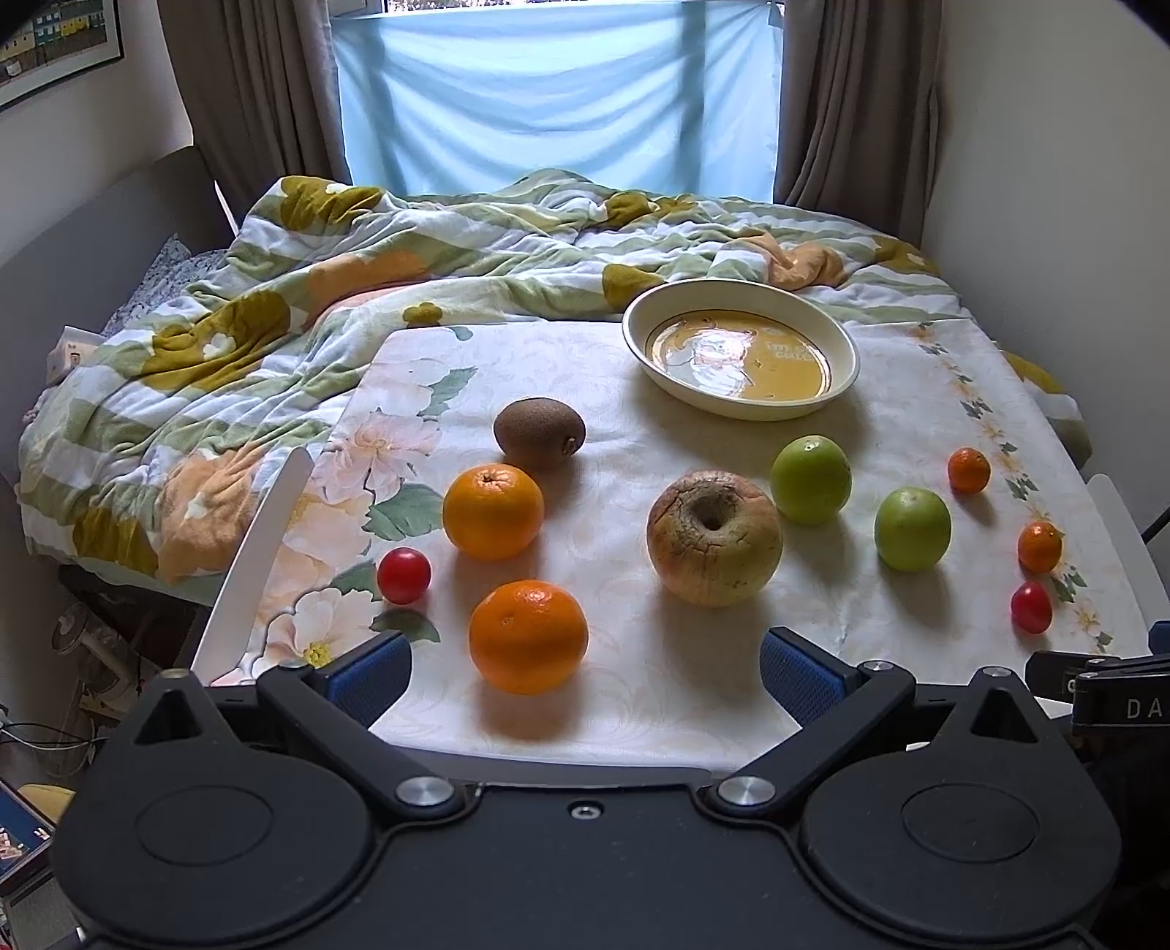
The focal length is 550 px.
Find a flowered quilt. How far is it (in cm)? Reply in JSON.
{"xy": [152, 457], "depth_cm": 66.6}
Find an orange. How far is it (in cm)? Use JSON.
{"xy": [526, 631], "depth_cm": 24.3}
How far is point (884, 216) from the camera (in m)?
1.250
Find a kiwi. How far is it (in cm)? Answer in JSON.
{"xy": [538, 433], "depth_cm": 33.9}
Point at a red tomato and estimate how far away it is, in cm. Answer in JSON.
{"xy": [404, 572], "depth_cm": 28.9}
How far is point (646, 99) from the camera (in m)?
1.219
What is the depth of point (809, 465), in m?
0.303
